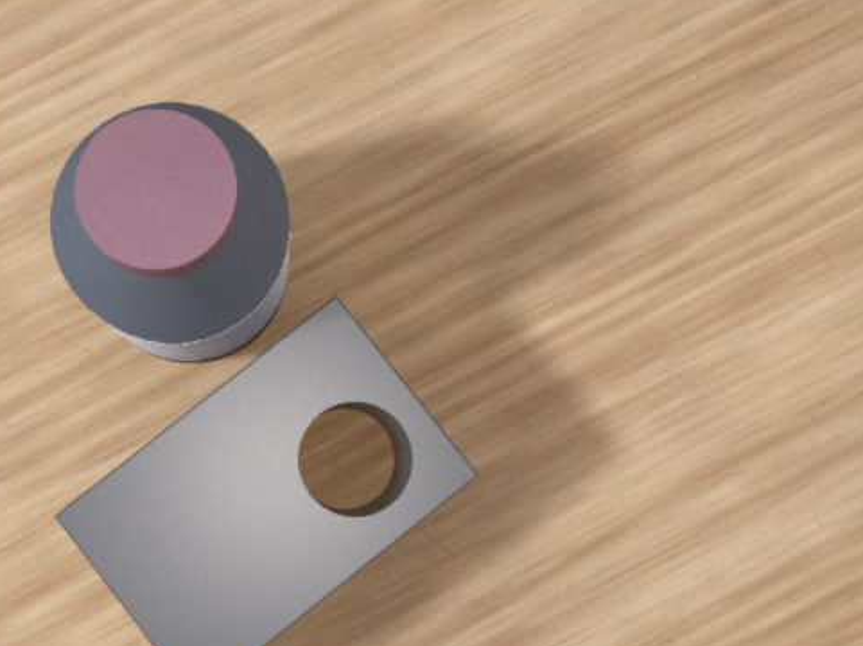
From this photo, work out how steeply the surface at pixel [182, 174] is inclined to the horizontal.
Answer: about 0°
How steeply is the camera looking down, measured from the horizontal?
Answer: about 83°
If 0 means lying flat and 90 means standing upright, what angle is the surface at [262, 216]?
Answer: about 64°
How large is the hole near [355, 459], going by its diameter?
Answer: about 2.6 cm
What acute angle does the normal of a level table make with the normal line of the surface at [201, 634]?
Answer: about 0°
